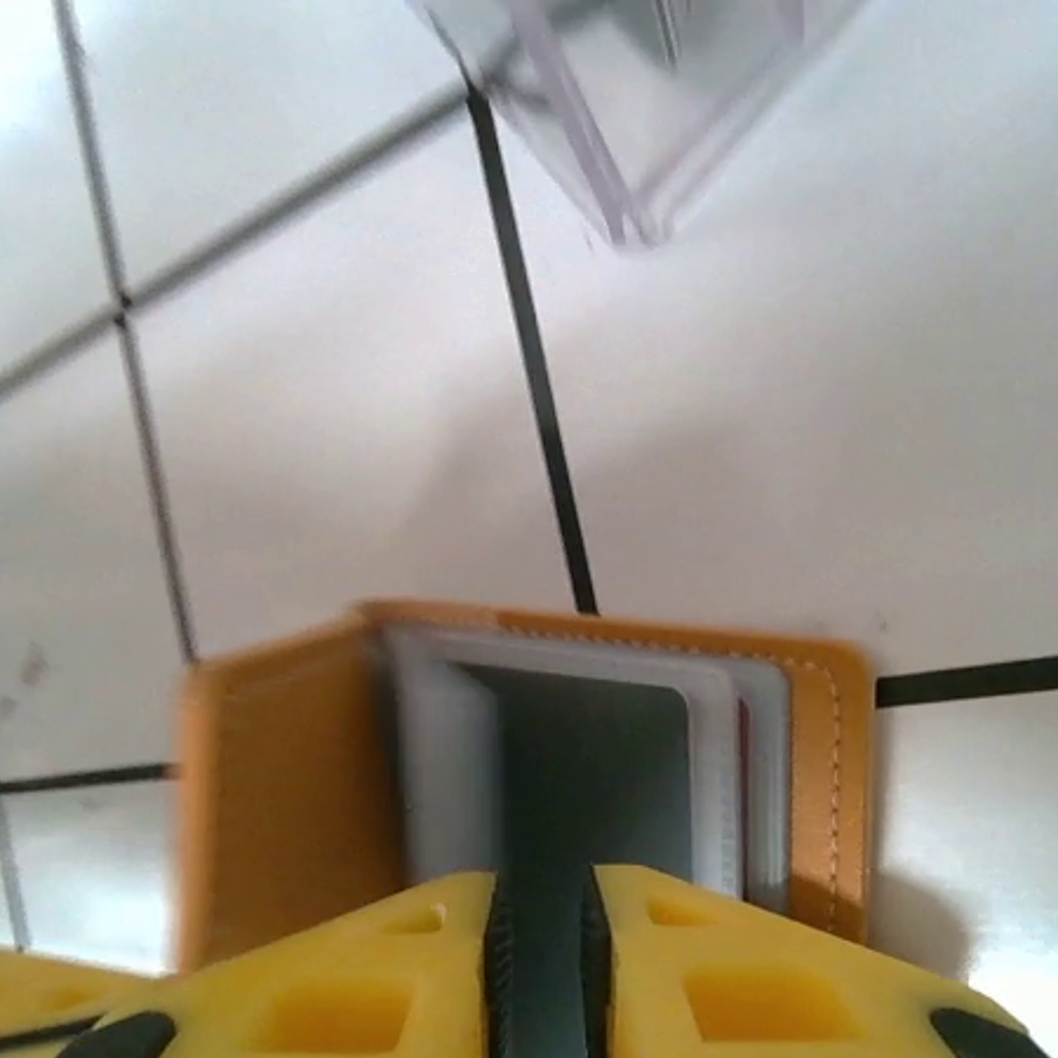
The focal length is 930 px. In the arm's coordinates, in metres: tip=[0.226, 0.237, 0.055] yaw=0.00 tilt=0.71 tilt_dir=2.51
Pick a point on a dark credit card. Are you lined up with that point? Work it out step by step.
Dark credit card: pixel (586, 753)
Going straight down, the gripper lands at: (715, 808)
Gap right in the picture ~ -0.020 m
Gap up in the picture ~ 0.005 m
Picture right, in the arm's axes = (cos(yaw), sin(yaw)) = (cos(0.00), sin(0.00)) = (1.000, 0.000)
Picture up, in the arm's axes = (-sin(yaw), cos(yaw)) = (0.000, 1.000)
Move = gap right * picture right + gap up * picture up = -0.020 * (1.000, 0.000) + 0.005 * (0.000, 1.000) = (-0.020, 0.005) m
Goal = tip + move = (0.226, 0.237) + (-0.020, 0.005) = (0.206, 0.242) m
Distance to move = sqrt((-0.020)**2 + 0.005**2) = 0.021 m
Lined up (within 0.02 m)? 0.021 >= 0.02, so no
